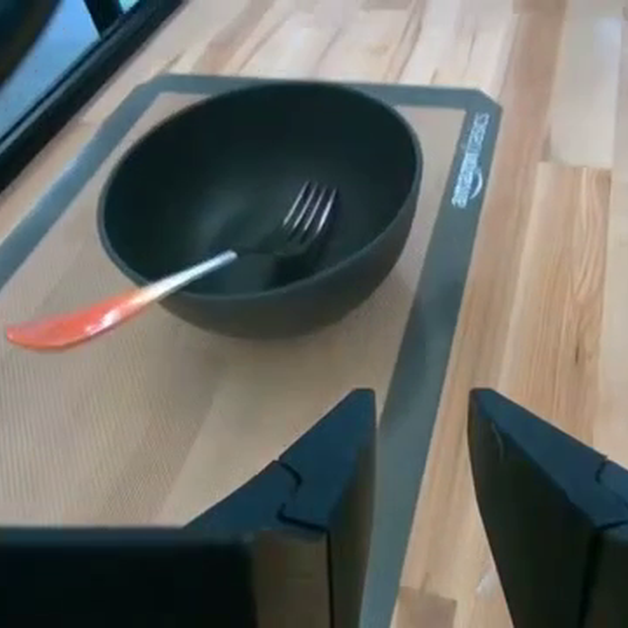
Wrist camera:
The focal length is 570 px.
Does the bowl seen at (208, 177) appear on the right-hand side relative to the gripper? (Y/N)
N
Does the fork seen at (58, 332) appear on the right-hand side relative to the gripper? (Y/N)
N
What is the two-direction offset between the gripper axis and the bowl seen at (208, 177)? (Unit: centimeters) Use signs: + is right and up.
[-10.2, 2.3]
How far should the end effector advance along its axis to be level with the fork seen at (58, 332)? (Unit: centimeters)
6.7
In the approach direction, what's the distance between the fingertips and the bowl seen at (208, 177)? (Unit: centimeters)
22.3
